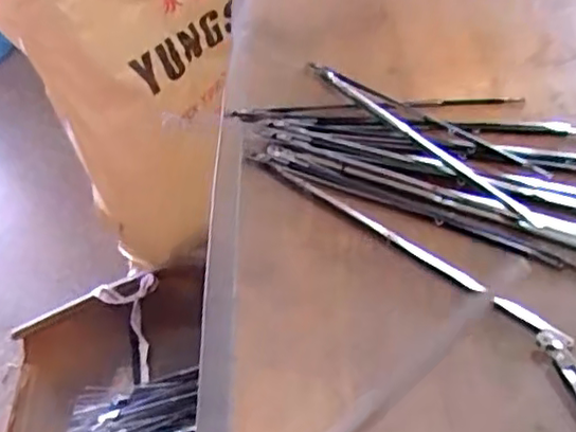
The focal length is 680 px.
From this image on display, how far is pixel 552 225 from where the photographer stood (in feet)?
1.025

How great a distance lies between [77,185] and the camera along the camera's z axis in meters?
1.356

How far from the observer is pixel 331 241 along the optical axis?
32.4 cm

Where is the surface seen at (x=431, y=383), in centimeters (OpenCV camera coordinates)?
(5.6, 6.6, 26.5)

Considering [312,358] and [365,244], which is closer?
[312,358]

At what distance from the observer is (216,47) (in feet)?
2.924

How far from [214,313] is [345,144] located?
12.0 cm

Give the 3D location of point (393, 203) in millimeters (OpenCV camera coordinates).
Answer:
(52, -6, 336)

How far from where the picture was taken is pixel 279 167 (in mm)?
361

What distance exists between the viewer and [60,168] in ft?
4.604

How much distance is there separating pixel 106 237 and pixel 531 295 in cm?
105.0

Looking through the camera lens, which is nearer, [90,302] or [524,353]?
[524,353]

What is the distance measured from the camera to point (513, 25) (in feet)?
1.400

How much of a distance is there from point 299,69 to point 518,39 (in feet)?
0.456

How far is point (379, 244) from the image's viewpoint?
31.8 centimetres

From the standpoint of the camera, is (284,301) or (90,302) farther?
(90,302)

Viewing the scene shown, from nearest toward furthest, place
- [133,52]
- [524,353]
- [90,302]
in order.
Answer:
[524,353]
[133,52]
[90,302]

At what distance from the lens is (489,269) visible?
0.990 ft

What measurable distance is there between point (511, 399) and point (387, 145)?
0.152 meters

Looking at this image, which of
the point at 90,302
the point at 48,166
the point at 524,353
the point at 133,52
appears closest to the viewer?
the point at 524,353

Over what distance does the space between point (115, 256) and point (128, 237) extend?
188mm

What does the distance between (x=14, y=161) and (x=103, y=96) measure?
75.8cm

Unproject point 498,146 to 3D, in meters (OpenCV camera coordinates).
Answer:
(0.111, -0.037, 0.358)
